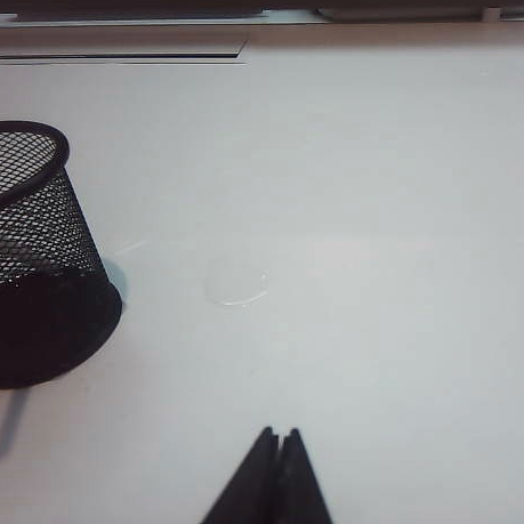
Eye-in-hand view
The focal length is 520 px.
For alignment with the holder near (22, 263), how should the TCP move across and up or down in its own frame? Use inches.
left by 5.2 in and down by 1.8 in
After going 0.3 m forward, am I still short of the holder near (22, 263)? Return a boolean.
false
